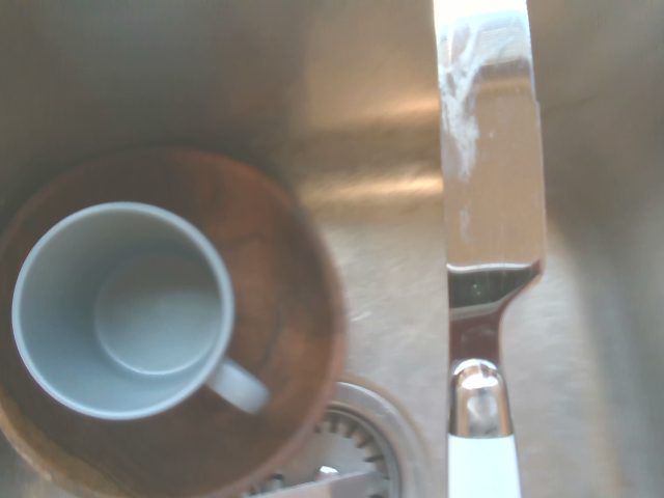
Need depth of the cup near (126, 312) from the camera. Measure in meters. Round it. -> 0.33 meters
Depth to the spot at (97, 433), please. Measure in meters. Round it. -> 0.33 meters
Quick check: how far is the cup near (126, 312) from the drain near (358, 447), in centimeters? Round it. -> 15 centimeters
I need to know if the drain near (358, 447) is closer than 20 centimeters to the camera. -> no
